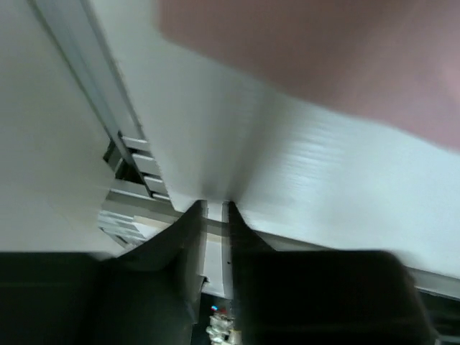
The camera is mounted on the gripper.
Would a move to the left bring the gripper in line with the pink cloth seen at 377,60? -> No.
